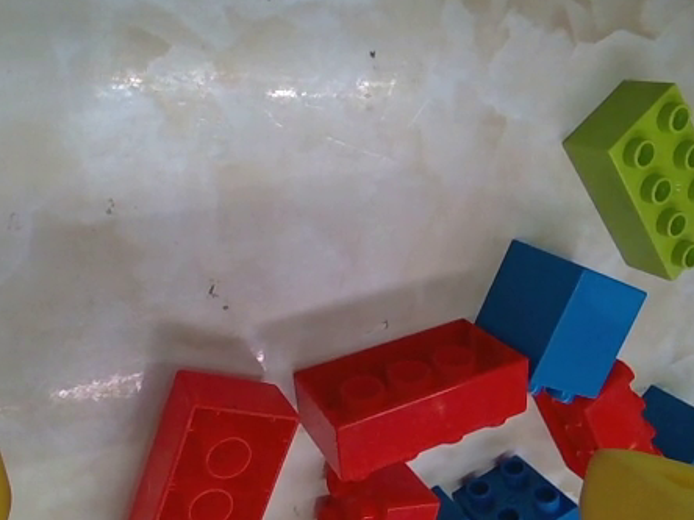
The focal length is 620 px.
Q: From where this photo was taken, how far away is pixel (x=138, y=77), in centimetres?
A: Maybe 14.5 centimetres.
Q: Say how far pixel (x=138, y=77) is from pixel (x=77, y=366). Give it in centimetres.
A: Estimated: 7.7 centimetres.
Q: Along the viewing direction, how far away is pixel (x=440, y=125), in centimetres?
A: The camera is 18.7 centimetres from pixel (x=440, y=125).
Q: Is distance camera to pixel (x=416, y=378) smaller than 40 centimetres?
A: yes
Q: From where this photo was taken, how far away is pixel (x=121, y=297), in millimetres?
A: Roughly 159 millimetres from the viewpoint.
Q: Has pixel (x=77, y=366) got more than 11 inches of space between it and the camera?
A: no
